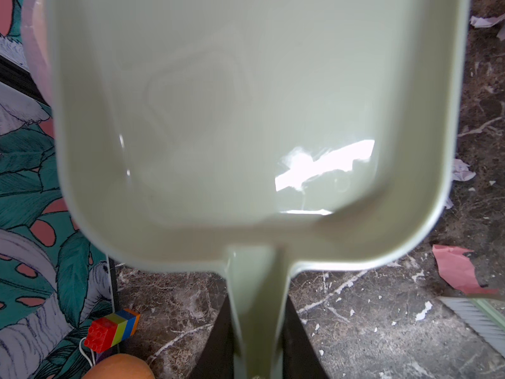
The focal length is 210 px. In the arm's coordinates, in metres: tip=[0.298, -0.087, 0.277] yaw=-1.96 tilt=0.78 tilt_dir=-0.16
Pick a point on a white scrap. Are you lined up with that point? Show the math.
White scrap: at (420, 316)
Going straight down, the gripper lands at: (290, 265)
Offset right in the image ≈ 0.176 m
Offset up in the image ≈ -0.061 m
Image right, in the arm's axes = (cos(yaw), sin(yaw)) = (cos(-1.96), sin(-1.96)) = (-0.379, -0.925)
Image up, in the arm's axes = (-sin(yaw), cos(yaw)) = (0.925, -0.379)
Move = offset right * image right + offset up * image up = 0.176 * (-0.379, -0.925) + (-0.061) * (0.925, -0.379) = (-0.123, -0.140) m
Goal = tip + move = (0.298, -0.087) + (-0.123, -0.140) = (0.175, -0.227) m
Distance to move = sqrt((-0.123)^2 + (-0.140)^2) = 0.186 m
Lined up (within 0.02 m)? 0.186 >= 0.02, so no
